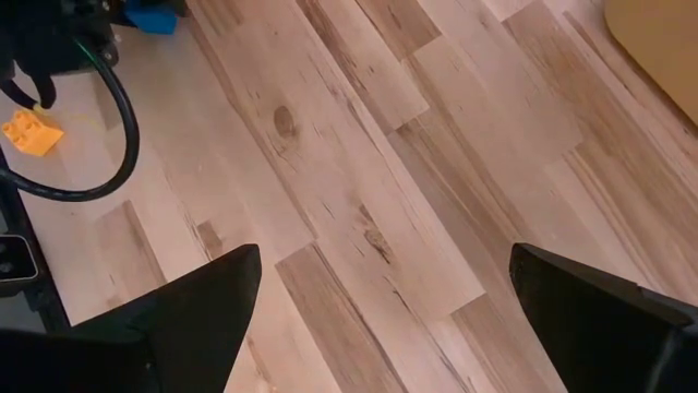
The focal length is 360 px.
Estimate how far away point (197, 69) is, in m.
0.33
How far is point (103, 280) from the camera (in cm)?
30.6
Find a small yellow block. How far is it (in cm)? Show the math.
Position in the image: (33, 131)
Edge pixels: (16, 147), (46, 116)
Apparent size = √((46 - 16)² + (147 - 116)²) = 43 px
Real size ≈ 3.7 cm
Distance from the camera = focal length × real size / apparent size = 360 × 3.7 / 43 = 31.0 cm
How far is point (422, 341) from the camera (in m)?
0.26
